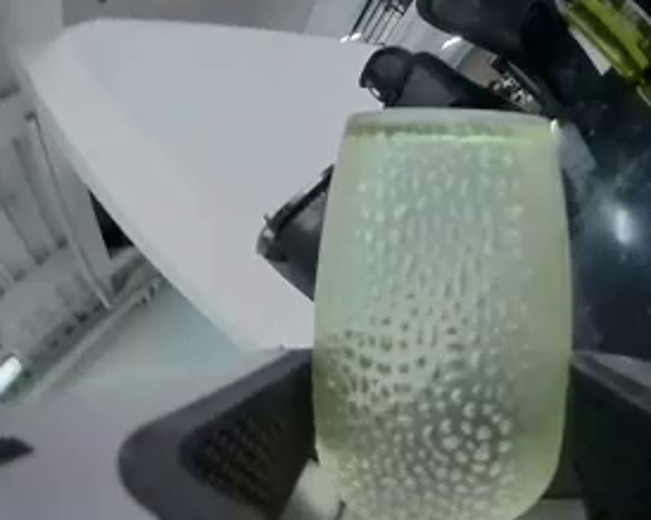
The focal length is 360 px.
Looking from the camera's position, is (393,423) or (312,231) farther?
(312,231)

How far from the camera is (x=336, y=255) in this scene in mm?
86

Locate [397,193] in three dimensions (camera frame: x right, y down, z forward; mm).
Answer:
(15, -14, 75)

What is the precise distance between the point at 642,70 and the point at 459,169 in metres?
0.331

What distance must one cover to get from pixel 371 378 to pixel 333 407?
0.047ft

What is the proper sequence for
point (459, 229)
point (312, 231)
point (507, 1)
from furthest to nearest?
point (312, 231) > point (507, 1) > point (459, 229)

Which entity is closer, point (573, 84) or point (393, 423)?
point (393, 423)

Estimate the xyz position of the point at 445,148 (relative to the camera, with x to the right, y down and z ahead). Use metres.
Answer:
(0.025, -0.023, 0.069)

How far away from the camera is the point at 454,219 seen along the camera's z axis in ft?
0.226

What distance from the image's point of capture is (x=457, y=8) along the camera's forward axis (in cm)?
70.9

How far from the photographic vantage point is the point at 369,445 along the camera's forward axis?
88 millimetres

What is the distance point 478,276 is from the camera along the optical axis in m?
0.069

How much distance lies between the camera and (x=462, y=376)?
0.074m

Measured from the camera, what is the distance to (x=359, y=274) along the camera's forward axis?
0.266 feet

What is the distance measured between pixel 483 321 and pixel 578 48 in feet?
3.202

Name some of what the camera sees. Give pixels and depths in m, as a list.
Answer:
- cup (445, 314): 0.073 m

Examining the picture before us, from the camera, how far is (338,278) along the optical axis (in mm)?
85

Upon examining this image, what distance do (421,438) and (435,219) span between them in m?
0.051
